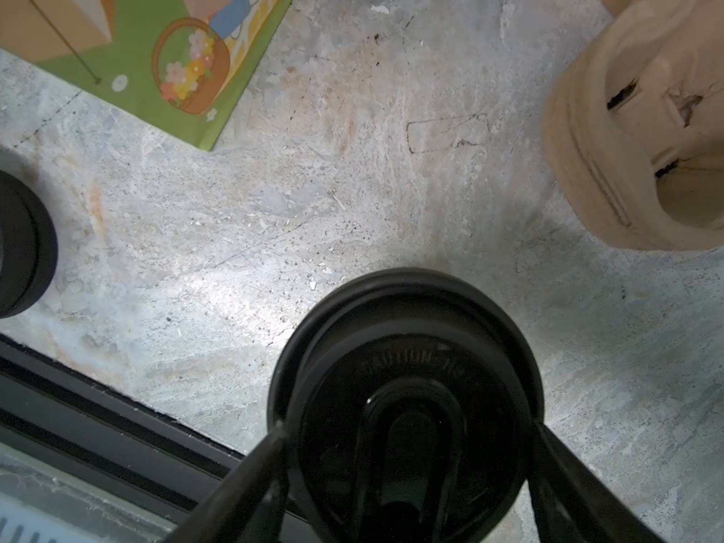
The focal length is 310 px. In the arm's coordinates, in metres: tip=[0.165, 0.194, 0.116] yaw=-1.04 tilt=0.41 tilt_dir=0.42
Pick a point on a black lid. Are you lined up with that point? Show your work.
Black lid: at (407, 338)
Where the gripper would land: (404, 442)
Error right in the image ≈ 0.000 m
Error up in the image ≈ 0.034 m
Image right, in the arm's axes = (cos(yaw), sin(yaw)) = (cos(-1.04), sin(-1.04)) = (0.506, -0.862)
Image up, in the arm's axes = (-sin(yaw), cos(yaw)) = (0.862, 0.506)
Move = error right × image right + error up × image up = 0.000 × (0.506, -0.862) + 0.034 × (0.862, 0.506) = (0.029, 0.017) m
Goal = tip + move = (0.165, 0.194) + (0.029, 0.017) = (0.194, 0.211) m
Length of the move = √(0.029² + 0.017²) = 0.034 m
Lined up (within 0.02 m)? 0.034 ≥ 0.02, so no
